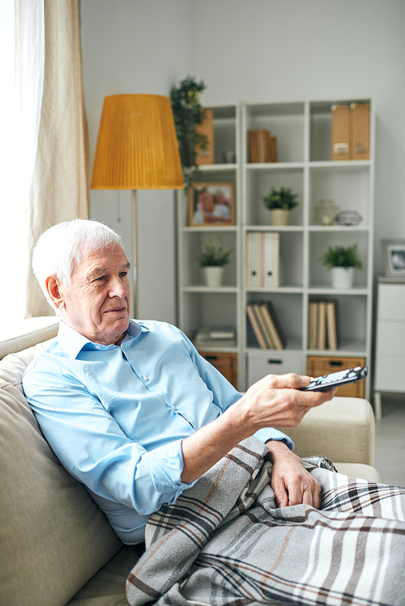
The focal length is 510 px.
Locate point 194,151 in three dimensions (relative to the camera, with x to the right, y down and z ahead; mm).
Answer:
(-47, -926, 3137)

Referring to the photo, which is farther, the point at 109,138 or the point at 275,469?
the point at 109,138

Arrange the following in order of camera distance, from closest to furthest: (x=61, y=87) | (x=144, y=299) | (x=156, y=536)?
(x=156, y=536), (x=61, y=87), (x=144, y=299)

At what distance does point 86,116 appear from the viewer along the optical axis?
201cm

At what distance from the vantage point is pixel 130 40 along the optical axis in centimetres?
247

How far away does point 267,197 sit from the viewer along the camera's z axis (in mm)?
3219

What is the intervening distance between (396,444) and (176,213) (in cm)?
187

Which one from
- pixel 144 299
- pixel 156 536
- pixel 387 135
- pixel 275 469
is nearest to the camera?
pixel 156 536

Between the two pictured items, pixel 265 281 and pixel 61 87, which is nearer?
pixel 61 87

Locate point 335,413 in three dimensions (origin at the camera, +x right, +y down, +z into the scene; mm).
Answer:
(405, 335, 1559)

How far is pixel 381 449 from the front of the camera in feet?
8.73

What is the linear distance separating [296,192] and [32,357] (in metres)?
2.54

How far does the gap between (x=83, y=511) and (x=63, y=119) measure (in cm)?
129

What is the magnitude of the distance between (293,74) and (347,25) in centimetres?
44

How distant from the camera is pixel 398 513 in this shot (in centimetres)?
102

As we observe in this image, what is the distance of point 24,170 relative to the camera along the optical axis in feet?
5.21

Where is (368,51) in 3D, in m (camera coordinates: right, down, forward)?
(1.05, -1.60, 3.26)

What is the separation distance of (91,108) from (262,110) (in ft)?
4.73

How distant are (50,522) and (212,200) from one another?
8.35 ft

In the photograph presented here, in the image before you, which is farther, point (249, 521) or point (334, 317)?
point (334, 317)

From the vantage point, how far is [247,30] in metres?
3.39

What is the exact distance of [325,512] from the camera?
39.4 inches

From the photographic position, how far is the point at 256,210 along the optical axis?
11.4ft
